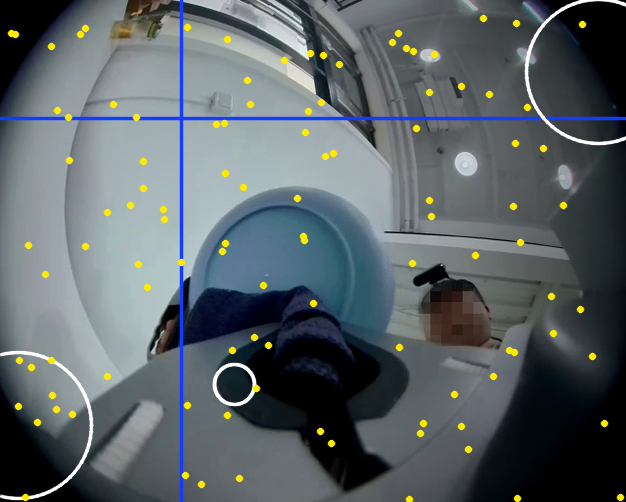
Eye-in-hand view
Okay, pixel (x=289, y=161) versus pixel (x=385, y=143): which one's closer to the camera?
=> Pixel (x=289, y=161).
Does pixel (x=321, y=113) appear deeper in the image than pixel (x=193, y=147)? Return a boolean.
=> True
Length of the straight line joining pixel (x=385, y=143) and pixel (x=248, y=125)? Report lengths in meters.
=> 3.362 m.
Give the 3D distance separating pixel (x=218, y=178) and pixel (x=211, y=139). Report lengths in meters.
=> 0.157 m.
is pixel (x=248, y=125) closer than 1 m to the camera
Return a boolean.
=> True
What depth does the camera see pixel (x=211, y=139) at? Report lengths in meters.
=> 0.419 m.
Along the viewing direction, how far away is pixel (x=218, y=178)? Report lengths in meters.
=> 0.468 m.
